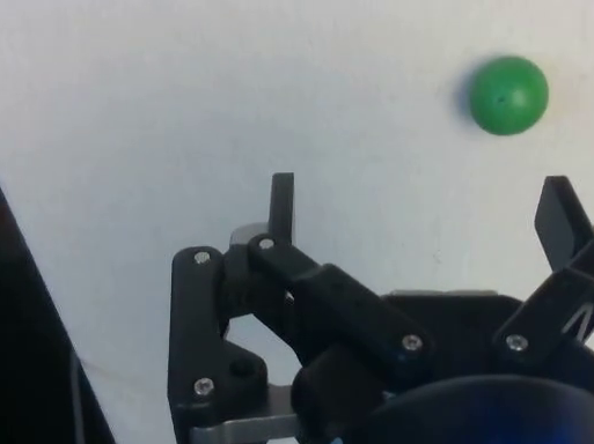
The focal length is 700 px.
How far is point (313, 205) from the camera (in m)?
0.487
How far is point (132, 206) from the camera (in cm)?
50.0
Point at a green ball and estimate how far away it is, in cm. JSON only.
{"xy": [510, 93], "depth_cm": 38.6}
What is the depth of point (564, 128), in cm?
43.6
